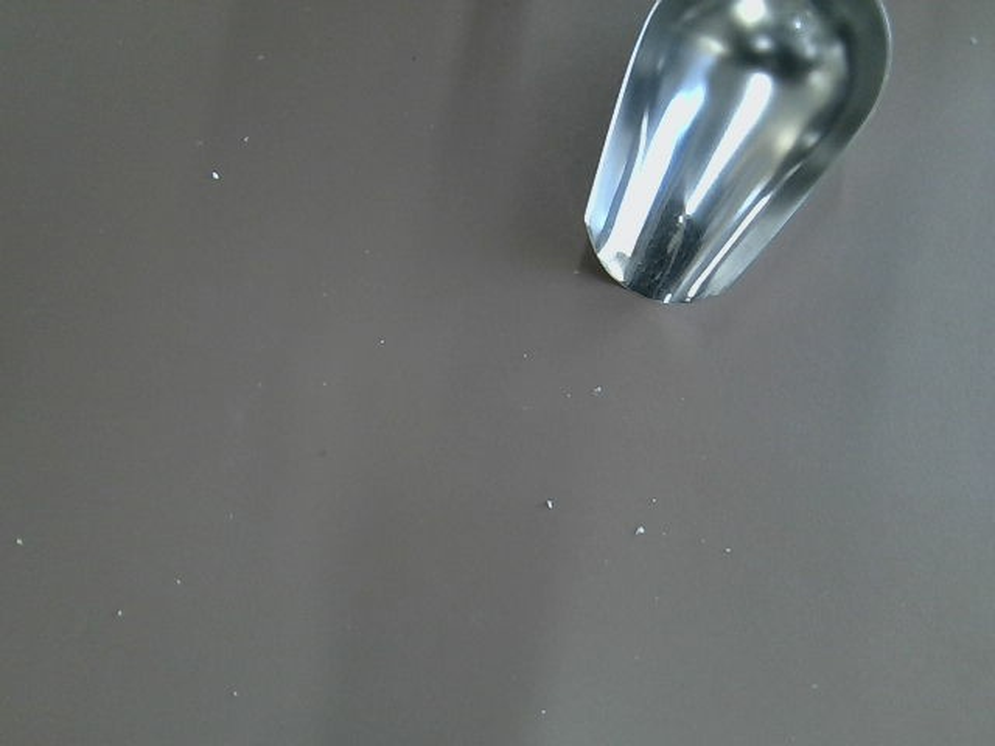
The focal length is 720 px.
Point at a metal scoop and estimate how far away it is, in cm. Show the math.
Position in the image: (743, 94)
Opposite edges: (619, 100), (824, 169)
Apparent span = √((824 − 619)² + (169 − 100)²) = 216 px
Actual span ≈ 8.8 cm
Depth = focal length × actual span ÷ apparent span = 720 × 8.8 ÷ 216 = 29.3 cm
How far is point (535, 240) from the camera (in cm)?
32.7
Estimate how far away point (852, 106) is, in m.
0.289
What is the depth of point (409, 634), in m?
0.314
